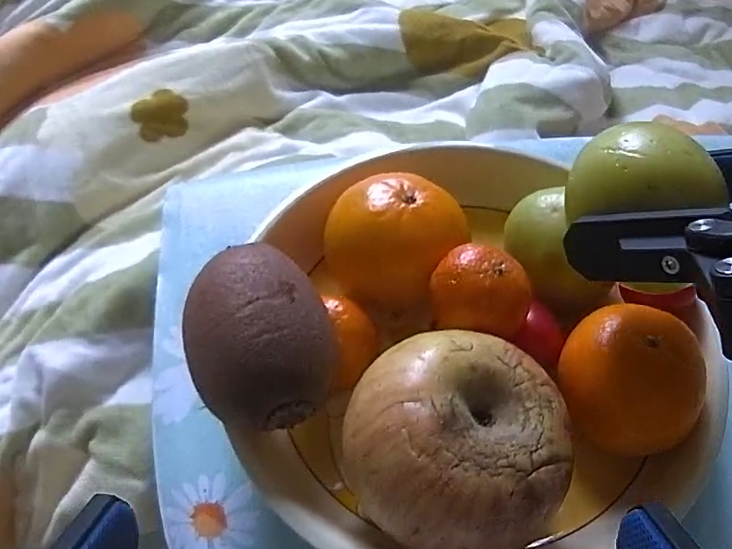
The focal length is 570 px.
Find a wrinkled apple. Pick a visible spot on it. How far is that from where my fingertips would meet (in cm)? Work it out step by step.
Where the fingertips would meet: pixel (379, 487), depth: about 13.1 cm
Wrinkled apple: pixel (459, 444), depth: about 14.6 cm
Ahead = object depth - fingertip depth = 14.6 - 13.1 = 1.5 cm
Right of the fingertips: about 2.1 cm
Down from the fingertips: about -0.7 cm
Straight-line distance = sqrt(ahead^2 + right^2 + down^2) = sqrt(1.5^2 + 2.1^2 + (-0.7)^2) = 2.7 cm
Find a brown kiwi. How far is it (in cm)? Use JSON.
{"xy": [260, 338], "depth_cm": 16.6}
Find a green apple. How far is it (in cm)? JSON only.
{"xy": [538, 236], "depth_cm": 21.2}
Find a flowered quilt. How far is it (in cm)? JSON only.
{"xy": [60, 143], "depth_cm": 51.6}
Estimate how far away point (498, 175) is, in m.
0.26
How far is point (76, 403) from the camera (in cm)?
40.4
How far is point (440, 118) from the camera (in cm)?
58.3
